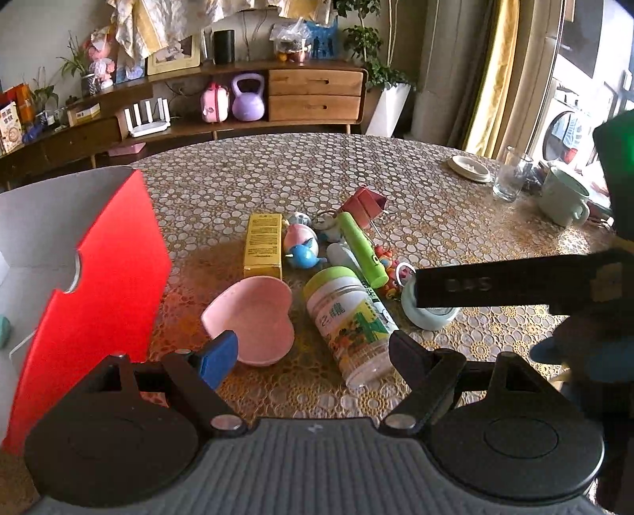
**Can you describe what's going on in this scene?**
A black gripper reaches over a table with a patterned, shiny cover, where a pile of small items includes a pink heart-shaped dish, a yellow box and a clear container with a green lid. An open red and grey box sits on the left, and a mug and a glass stand on the right. Behind the table is a wooden cabinet with plants and assorted household items.

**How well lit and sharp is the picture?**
The room is lit well enough to see the objects clearly, and the items on the table look reasonably sharp.

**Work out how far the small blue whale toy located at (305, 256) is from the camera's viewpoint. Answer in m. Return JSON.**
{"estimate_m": 0.246}

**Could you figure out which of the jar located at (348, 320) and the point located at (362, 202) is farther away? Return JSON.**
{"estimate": "point located at (362, 202)"}

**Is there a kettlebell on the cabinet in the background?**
Yes, a purple one.

